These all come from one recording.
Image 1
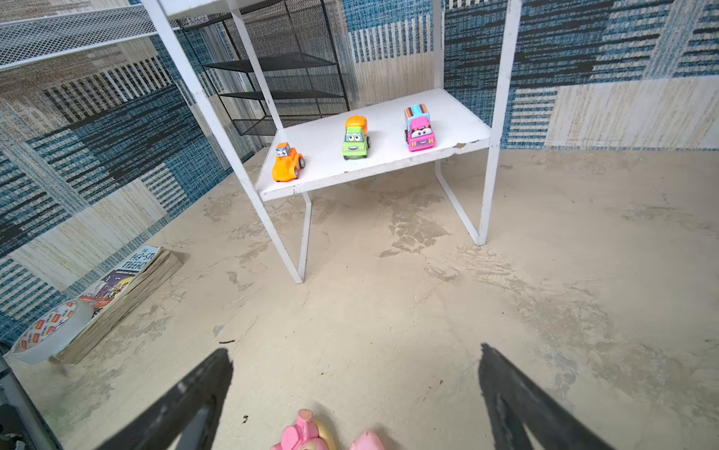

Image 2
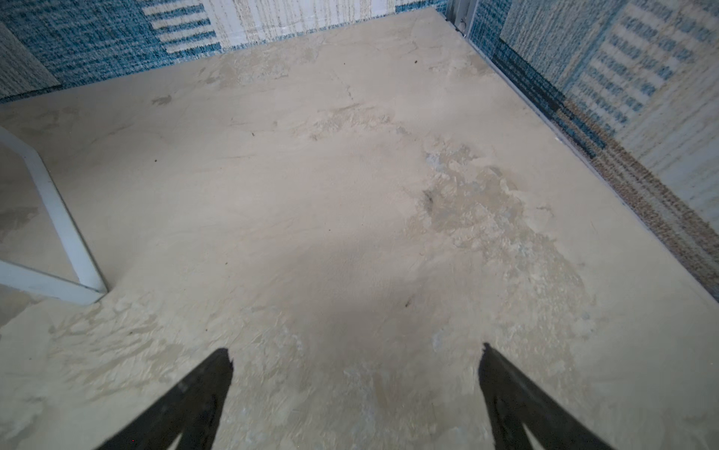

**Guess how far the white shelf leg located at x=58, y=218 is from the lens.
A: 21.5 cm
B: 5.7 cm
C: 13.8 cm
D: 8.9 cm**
A

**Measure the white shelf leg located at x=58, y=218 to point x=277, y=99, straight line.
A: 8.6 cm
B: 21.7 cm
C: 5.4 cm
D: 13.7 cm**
B

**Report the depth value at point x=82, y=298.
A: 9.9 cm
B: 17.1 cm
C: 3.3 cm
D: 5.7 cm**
B

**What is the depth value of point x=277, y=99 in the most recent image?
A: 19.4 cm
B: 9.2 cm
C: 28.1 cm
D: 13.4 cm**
C

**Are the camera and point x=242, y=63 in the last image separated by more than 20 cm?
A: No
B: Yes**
B

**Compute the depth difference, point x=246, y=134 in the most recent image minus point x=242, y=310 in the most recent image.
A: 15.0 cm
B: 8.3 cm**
B

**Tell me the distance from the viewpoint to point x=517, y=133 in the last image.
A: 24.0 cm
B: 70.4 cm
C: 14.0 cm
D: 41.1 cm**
A

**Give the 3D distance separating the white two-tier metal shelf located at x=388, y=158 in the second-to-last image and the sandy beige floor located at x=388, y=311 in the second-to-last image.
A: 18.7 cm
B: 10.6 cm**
A

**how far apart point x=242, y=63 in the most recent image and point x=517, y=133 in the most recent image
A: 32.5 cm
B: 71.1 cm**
A

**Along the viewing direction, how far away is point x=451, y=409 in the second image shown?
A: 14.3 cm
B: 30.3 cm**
A

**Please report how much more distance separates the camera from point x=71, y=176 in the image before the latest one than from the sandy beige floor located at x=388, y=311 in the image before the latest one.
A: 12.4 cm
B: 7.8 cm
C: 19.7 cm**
C

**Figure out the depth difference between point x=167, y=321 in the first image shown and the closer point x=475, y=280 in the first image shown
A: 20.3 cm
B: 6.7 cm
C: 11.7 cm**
B

